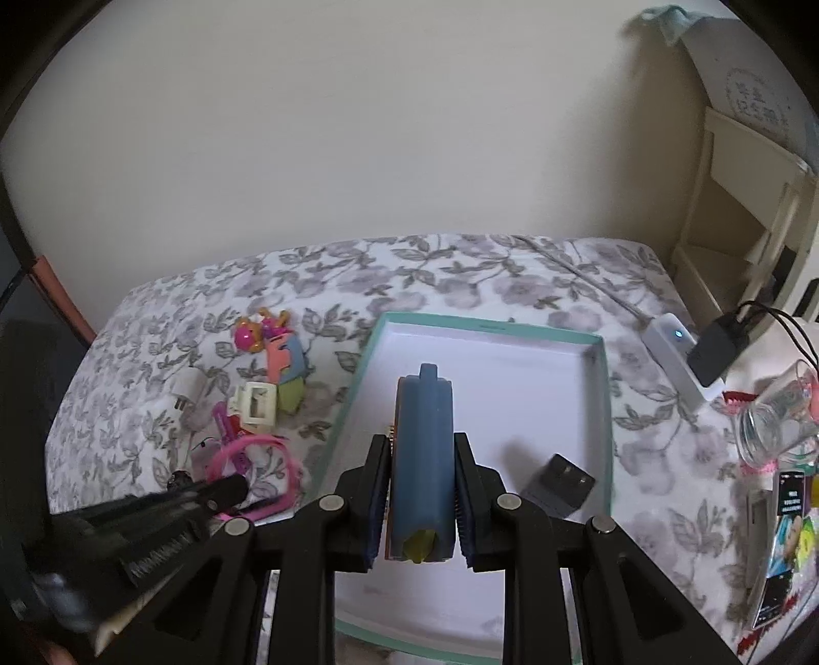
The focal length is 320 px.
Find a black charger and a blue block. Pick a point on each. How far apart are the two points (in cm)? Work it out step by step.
Black charger: at (561, 484), depth ~ 18.2 cm
Blue block: at (424, 450), depth ~ 9.9 cm
Offset across the image ~ 10.8 cm
Depth offset = 18.2 - 9.9 = 8.3 cm
Distance = sqrt(offset across the image**2 + depth offset**2) = sqrt(10.8**2 + 8.3**2) = 13.6 cm
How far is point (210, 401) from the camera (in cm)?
33.6
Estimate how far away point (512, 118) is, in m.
0.33
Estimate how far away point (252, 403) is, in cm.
28.8
